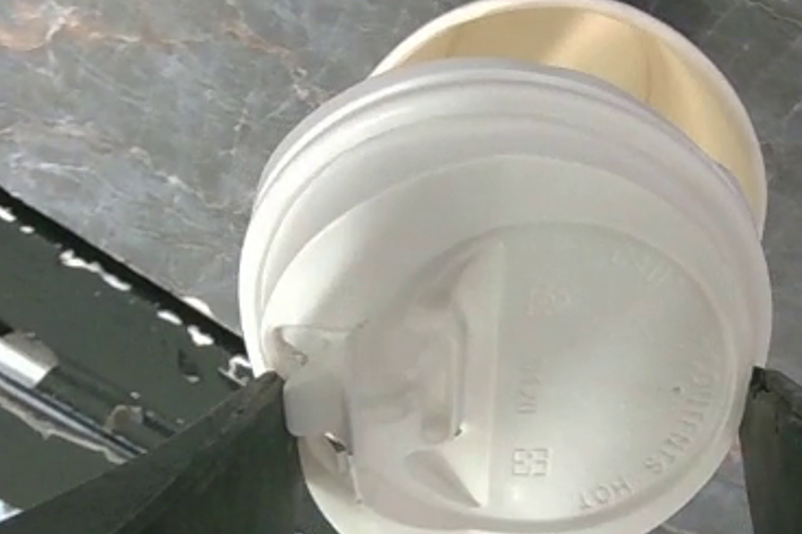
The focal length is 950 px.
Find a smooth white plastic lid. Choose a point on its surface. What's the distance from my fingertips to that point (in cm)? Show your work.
Where the fingertips would meet: pixel (523, 390), depth ≈ 15.0 cm
Smooth white plastic lid: pixel (502, 297), depth ≈ 13.5 cm
Forward = object depth - fingertip depth = 13.5 - 15.0 = -1.5 cm
Right of the fingertips ≈ -0.3 cm
Down from the fingertips ≈ -1.5 cm
Distance = sqrt(forward^2 + right^2 + down^2) = sqrt((-1.5)^2 + (-0.3)^2 + (-1.5)^2) = 2.1 cm
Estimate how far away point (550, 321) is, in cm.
13.8
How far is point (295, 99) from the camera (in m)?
0.290
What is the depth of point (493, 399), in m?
0.144
